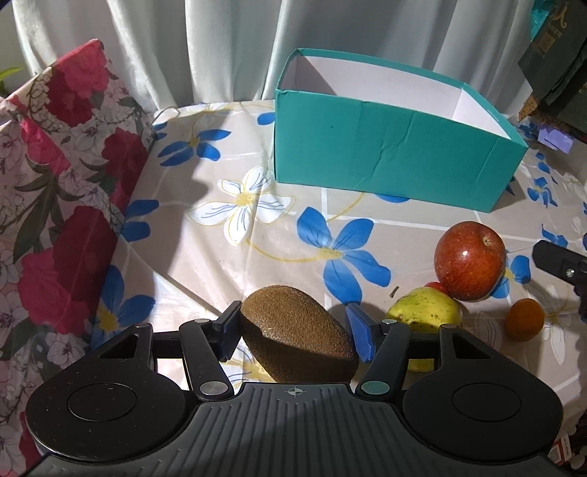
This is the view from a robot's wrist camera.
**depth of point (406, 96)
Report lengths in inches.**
14.9

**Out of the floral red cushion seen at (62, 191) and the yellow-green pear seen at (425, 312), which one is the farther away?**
floral red cushion

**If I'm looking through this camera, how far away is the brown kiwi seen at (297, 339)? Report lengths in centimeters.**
11.7

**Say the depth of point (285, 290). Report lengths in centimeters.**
13.6

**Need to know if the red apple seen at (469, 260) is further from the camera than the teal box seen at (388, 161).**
No

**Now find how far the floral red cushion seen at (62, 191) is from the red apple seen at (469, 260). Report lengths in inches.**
14.3

